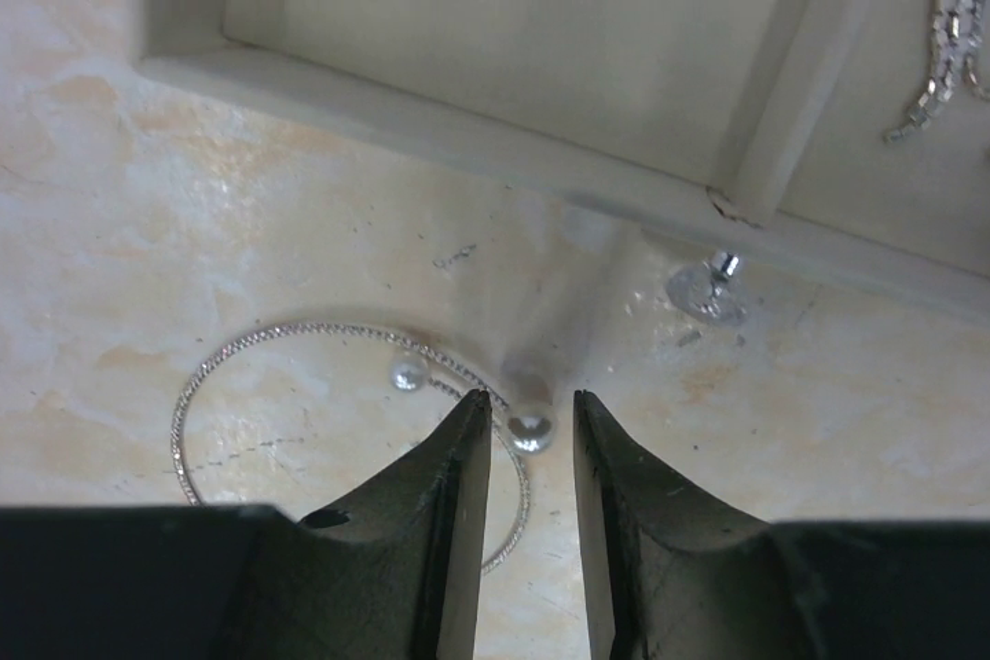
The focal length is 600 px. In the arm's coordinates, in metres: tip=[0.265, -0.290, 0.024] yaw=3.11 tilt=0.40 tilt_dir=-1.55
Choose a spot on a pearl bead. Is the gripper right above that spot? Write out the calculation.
Pearl bead: pixel (532, 435)
Going straight down, the gripper lands at: (530, 380)
Gap right in the picture ≈ 0.001 m
Gap up in the picture ≈ -0.018 m
Picture right, in the arm's axes = (cos(yaw), sin(yaw)) = (cos(3.11), sin(3.11)) = (-1.000, 0.032)
Picture up, in the arm's axes = (-sin(yaw), cos(yaw)) = (-0.032, -1.000)
Move = gap right · picture right + gap up · picture up = 0.001 · (-1.000, 0.032) + (-0.018) · (-0.032, -1.000) = (0.000, 0.018) m
Goal = tip + move = (0.265, -0.290) + (0.000, 0.018) = (0.265, -0.272) m
Length of the move = √(0.000² + 0.018²) = 0.018 m
Lined up (within 0.02 m)? 0.018 < 0.02, so yes
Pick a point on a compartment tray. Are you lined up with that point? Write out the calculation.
Compartment tray: pixel (487, 143)
Going straight down, the gripper lands at: (530, 380)
Gap right in the picture ≈ -0.008 m
Gap up in the picture ≈ 0.066 m
Picture right, in the arm's axes = (cos(yaw), sin(yaw)) = (cos(3.11), sin(3.11)) = (-1.000, 0.032)
Picture up, in the arm's axes = (-sin(yaw), cos(yaw)) = (-0.032, -1.000)
Move = gap right · picture right + gap up · picture up = -0.008 · (-1.000, 0.032) + 0.066 · (-0.032, -1.000) = (0.006, -0.066) m
Goal = tip + move = (0.265, -0.290) + (0.006, -0.066) = (0.271, -0.356) m
Length of the move = √(0.006² + (-0.066)²) = 0.066 m
Lined up (within 0.02 m)? 0.066 ≥ 0.02, so no
